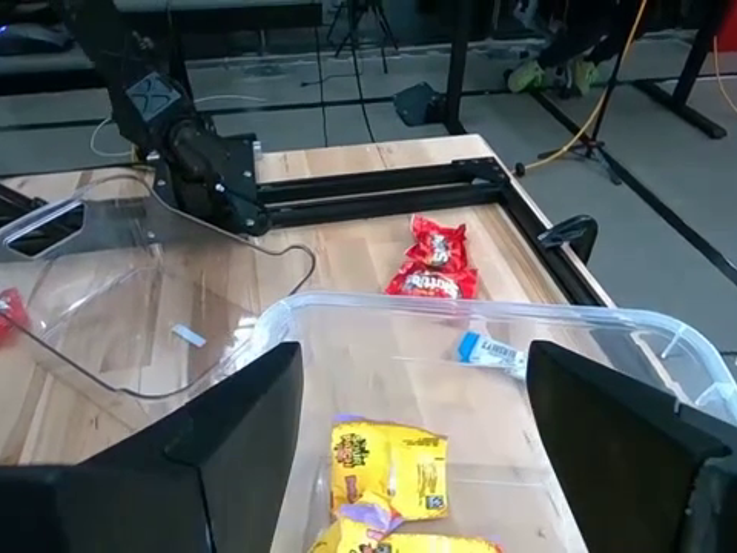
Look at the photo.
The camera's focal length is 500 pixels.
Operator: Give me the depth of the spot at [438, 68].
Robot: 3.4 m
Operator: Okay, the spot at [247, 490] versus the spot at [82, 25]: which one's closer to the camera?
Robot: the spot at [247, 490]
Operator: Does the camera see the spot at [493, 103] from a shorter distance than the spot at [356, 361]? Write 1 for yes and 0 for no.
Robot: 0
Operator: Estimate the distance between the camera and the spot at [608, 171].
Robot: 2.4 m
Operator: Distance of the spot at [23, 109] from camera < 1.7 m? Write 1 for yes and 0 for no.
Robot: 0
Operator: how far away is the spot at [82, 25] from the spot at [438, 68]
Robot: 3.3 m
